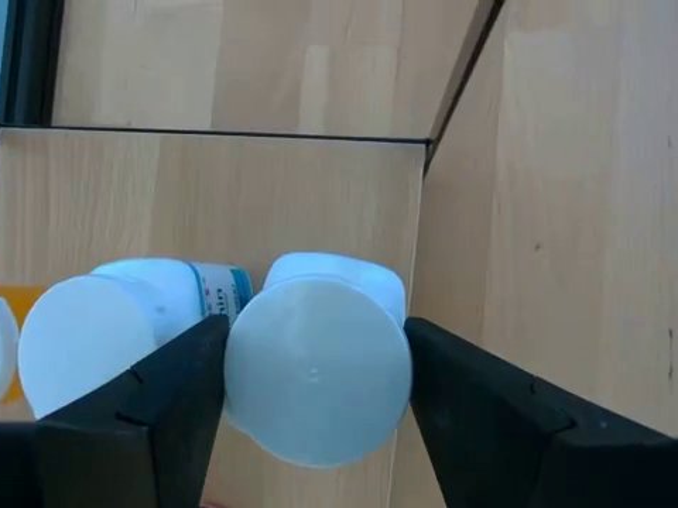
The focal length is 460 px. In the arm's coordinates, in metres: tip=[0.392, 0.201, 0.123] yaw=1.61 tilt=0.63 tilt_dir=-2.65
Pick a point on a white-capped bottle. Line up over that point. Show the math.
White-capped bottle: at (318, 359)
Going straight down, the gripper lands at: (318, 337)
Offset right in the picture ≈ 0.004 m
Offset up in the picture ≈ -0.005 m
Picture right, in the arm's axes = (cos(yaw), sin(yaw)) = (cos(1.61), sin(1.61)) = (-0.039, 0.999)
Picture up, in the arm's axes = (-sin(yaw), cos(yaw)) = (-0.999, -0.039)
Move = offset right × picture right + offset up × picture up = 0.004 × (-0.039, 0.999) + (-0.005) × (-0.999, -0.039) = (0.005, 0.004) m
Target = tip + move = (0.392, 0.201) + (0.005, 0.004) = (0.397, 0.205) m
Length of the move = √(0.005² + 0.004²) = 0.006 m
Already lined up (within 0.02 m)? 0.006 < 0.02, so yes
